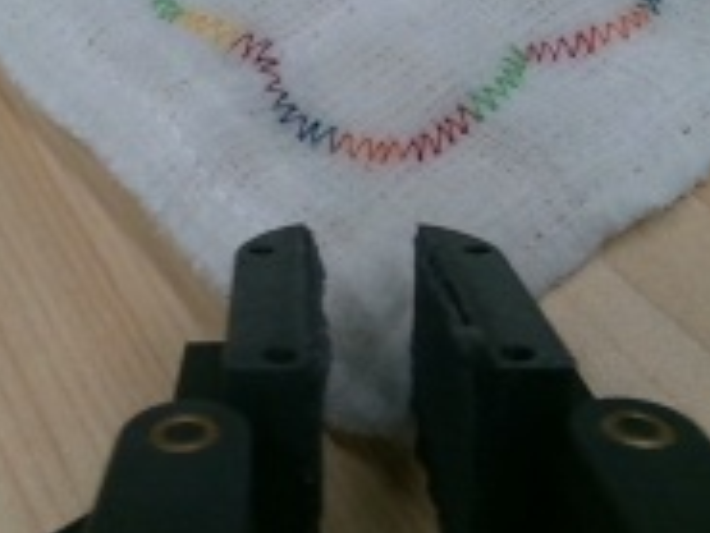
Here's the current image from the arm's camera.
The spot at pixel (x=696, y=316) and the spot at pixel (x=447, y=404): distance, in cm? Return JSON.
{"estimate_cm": 5.5}
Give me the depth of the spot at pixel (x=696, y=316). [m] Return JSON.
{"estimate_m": 0.120}
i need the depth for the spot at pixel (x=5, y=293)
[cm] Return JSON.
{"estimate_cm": 11.4}
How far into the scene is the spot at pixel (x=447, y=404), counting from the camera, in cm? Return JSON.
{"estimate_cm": 8.0}
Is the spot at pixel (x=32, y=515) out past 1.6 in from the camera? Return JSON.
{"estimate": true}
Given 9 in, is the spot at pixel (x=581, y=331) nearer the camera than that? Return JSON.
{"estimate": true}
